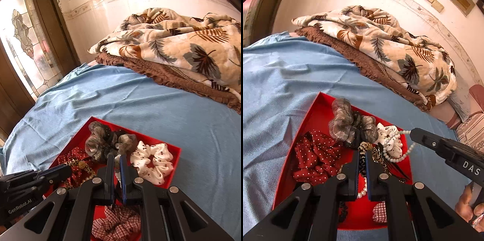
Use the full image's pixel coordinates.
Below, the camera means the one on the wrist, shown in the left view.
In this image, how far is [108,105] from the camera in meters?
0.361

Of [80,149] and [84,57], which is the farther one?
[84,57]

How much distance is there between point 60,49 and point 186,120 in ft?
3.627

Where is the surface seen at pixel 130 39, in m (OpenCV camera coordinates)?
(0.054, -0.384, 0.434)

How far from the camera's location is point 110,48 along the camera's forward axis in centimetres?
49.7

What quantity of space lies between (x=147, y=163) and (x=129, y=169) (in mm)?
112

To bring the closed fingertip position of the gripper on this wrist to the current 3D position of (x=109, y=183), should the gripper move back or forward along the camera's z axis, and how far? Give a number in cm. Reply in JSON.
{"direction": "back", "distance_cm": 5.2}

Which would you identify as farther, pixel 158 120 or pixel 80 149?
pixel 158 120

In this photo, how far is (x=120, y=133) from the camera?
24.1 cm

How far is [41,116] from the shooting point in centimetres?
40.2

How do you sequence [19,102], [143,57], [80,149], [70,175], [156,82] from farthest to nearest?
[19,102], [156,82], [143,57], [80,149], [70,175]

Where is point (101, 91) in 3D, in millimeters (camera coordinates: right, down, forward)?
(-72, -114, 427)

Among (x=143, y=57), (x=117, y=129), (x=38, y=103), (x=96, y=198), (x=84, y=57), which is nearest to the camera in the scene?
(x=96, y=198)

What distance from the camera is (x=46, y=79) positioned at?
81.3 cm

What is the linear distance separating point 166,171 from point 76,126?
10.88 inches

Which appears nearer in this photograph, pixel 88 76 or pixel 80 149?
pixel 80 149

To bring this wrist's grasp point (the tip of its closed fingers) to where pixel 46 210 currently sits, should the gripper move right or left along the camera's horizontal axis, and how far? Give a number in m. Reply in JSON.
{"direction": "left", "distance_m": 0.040}

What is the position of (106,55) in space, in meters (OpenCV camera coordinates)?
(-0.074, -0.373, 0.567)

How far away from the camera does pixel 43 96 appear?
0.500m

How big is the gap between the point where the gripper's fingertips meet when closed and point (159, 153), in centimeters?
11.2

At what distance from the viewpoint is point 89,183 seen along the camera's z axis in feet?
0.234

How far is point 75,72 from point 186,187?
711mm

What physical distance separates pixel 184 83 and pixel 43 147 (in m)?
0.530

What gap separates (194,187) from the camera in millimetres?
168

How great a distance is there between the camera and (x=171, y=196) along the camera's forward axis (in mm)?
58

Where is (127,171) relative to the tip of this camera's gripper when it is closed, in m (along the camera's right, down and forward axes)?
(0.011, -0.002, -0.036)

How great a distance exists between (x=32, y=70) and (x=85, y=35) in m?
0.566
